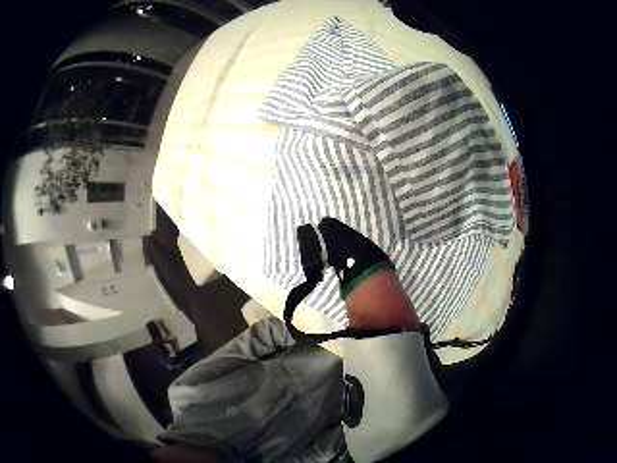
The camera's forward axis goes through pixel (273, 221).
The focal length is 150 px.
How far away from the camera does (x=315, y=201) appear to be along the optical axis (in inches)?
7.31

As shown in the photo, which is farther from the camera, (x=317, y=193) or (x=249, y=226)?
(x=249, y=226)

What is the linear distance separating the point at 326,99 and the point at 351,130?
0.189ft

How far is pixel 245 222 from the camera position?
272 mm

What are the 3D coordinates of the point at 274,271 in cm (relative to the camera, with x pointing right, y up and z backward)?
(0.1, -8.1, -23.7)

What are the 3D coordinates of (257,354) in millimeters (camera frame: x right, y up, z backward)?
(-52, -422, -370)

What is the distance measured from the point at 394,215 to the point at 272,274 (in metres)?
0.20

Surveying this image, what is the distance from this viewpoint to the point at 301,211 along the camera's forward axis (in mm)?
198

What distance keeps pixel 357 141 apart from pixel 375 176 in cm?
4.3

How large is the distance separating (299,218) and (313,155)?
8.5cm

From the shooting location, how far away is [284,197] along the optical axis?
0.697 ft

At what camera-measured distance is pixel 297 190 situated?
0.20 m

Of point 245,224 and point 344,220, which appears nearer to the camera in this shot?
point 344,220

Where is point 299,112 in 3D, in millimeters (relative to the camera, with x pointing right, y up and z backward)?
(37, 157, -184)

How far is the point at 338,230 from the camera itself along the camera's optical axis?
0.16 m

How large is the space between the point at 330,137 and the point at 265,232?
0.17m

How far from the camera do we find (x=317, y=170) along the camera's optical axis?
0.586 ft

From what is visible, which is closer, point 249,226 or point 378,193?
point 378,193

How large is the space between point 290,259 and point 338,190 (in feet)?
0.39

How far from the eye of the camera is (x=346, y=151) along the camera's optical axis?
150mm

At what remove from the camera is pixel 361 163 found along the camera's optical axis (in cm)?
14.4
